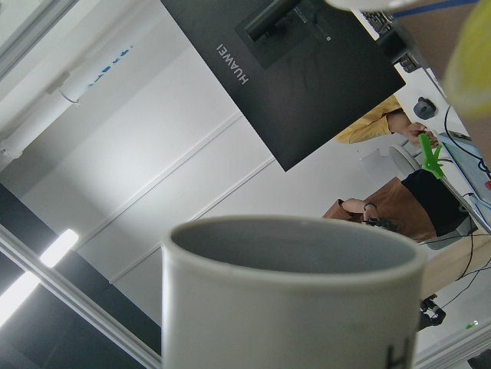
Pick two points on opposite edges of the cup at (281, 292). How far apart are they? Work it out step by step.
True span ≈ 8.2 cm
Edges: (162, 292), (420, 292)
Apparent span = 420 - 162 = 258 px
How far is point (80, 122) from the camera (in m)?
2.66
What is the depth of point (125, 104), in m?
2.62
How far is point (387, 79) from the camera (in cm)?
75.2
